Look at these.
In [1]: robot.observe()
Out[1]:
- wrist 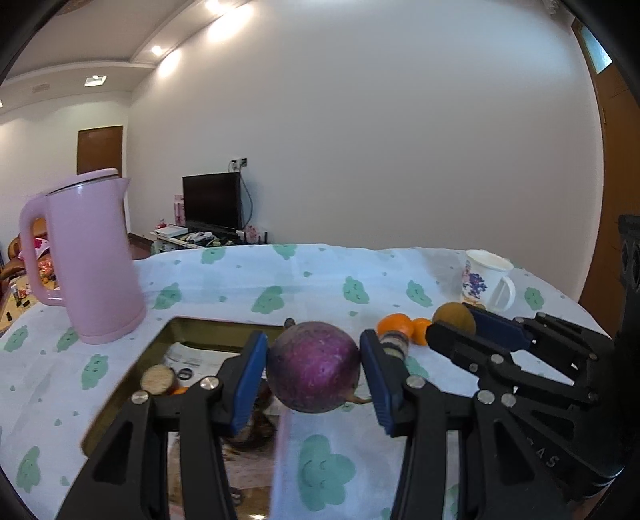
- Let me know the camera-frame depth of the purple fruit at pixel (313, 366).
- Approx. 100 millimeters.
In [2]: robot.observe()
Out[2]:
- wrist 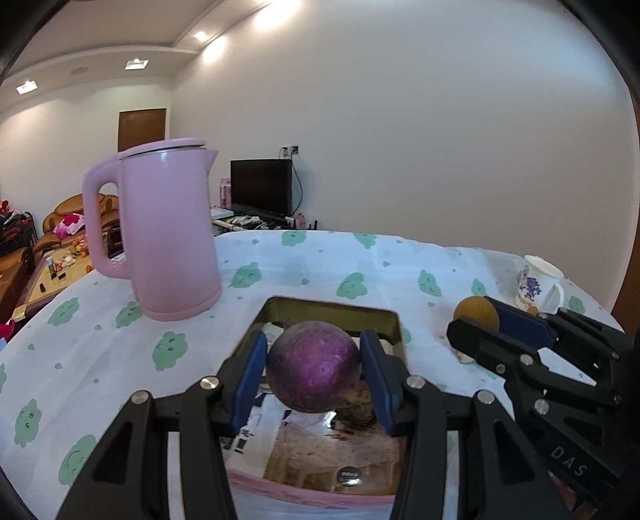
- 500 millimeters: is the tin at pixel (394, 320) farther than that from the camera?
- No.
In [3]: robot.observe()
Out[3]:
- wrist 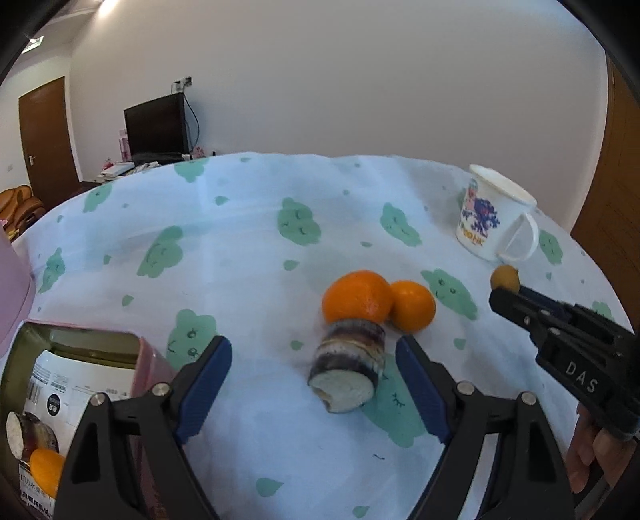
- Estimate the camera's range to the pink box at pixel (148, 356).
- Approx. 94 millimeters.
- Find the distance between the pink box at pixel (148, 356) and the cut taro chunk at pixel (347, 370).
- Approx. 98 millimeters.
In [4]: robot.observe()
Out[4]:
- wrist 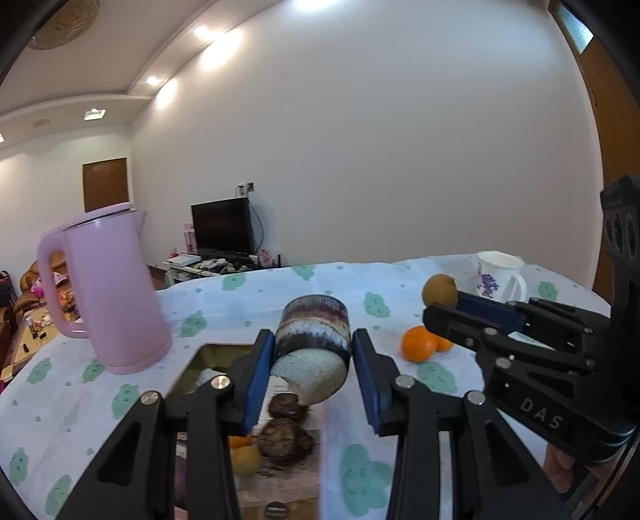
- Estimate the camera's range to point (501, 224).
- Approx. 1015 millimeters.
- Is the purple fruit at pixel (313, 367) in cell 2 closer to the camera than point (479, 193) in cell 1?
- Yes.
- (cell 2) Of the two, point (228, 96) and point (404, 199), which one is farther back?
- Point (228, 96).
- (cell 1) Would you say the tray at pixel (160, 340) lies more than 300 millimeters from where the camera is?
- No.
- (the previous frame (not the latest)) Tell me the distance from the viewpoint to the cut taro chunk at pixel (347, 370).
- Approx. 110 millimeters.
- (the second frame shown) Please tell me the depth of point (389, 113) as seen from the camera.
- Approx. 1207 millimeters.
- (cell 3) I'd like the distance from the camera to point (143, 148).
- Approx. 1382 millimeters.
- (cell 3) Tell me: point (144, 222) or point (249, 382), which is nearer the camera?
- Point (249, 382).
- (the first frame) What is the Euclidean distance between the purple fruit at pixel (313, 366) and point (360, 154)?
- Approx. 1420 millimeters.
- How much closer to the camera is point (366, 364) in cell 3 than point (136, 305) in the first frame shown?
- 180 millimeters.
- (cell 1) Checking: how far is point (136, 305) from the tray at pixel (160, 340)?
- Approx. 124 millimeters.
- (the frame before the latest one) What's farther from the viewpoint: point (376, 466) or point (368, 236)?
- Point (368, 236).
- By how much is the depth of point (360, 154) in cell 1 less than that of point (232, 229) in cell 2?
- 569 millimeters.
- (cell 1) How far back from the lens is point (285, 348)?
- Approx. 108 millimeters.
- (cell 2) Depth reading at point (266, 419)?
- Approx. 177 millimeters.
